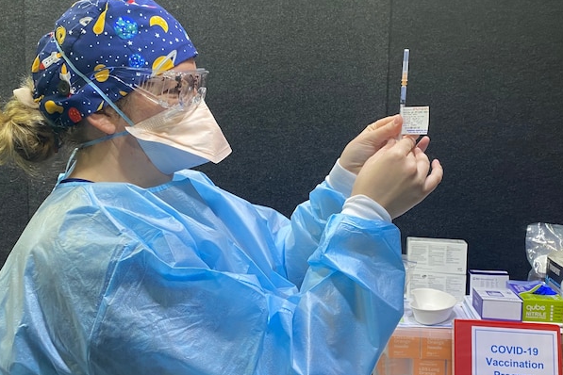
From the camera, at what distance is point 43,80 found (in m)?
0.89

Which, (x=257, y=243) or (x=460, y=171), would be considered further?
(x=460, y=171)

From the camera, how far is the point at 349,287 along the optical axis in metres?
0.76

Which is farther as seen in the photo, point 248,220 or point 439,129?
point 439,129

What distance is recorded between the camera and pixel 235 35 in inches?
74.1

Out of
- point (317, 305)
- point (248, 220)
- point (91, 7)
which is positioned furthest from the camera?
point (248, 220)

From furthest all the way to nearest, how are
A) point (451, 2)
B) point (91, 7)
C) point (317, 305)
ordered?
1. point (451, 2)
2. point (91, 7)
3. point (317, 305)

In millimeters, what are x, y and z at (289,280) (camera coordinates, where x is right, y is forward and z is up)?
(16, 1134, -194)

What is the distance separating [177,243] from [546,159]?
142 cm

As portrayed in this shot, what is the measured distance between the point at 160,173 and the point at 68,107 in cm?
18

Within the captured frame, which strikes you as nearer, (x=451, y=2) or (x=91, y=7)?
(x=91, y=7)

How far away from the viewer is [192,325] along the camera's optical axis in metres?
0.71

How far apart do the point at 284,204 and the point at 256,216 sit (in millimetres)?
794

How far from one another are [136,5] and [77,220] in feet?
1.27

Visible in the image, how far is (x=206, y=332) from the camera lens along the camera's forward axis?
71 centimetres

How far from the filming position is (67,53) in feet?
2.91

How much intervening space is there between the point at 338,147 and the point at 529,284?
0.75 m

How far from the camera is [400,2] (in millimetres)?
1795

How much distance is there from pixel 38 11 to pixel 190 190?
1.31 m

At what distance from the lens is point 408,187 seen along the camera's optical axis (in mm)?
860

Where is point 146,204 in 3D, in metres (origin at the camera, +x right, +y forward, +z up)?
(-0.21, 0.84, -0.03)

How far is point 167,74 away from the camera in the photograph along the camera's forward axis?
93 cm

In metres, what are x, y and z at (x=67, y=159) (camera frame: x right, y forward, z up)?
(-0.39, 1.01, 0.05)
